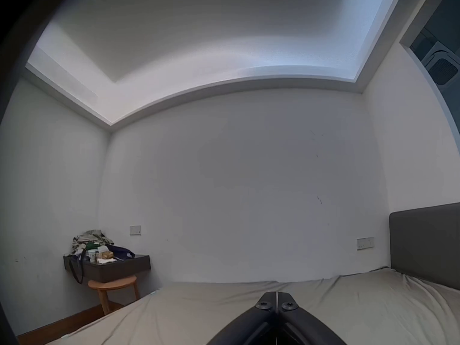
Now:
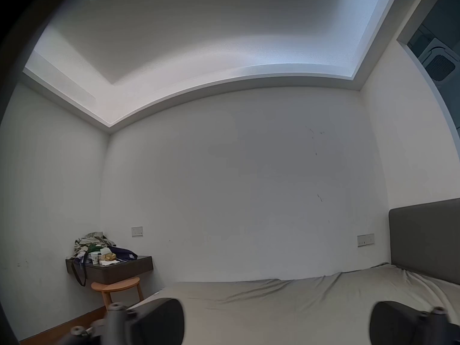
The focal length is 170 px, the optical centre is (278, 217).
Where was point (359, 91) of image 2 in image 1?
[362, 93]
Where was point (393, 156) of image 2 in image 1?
[394, 159]
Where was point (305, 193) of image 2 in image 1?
[305, 195]
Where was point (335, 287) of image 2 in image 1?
[334, 290]
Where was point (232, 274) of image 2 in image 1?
[230, 275]
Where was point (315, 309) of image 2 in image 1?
[313, 312]
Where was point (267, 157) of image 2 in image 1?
[268, 158]
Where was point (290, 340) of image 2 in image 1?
hidden
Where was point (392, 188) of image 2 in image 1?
[392, 191]
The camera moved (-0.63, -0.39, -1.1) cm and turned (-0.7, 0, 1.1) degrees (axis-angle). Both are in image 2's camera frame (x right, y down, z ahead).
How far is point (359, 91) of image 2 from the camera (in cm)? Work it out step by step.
Same point in image 1: (362, 93)
Lens distortion: too large to triangulate
Estimated depth: about 144.8 cm
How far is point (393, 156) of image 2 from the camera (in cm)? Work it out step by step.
Same point in image 1: (394, 159)
Lens distortion: too large to triangulate
Estimated depth: about 122.0 cm
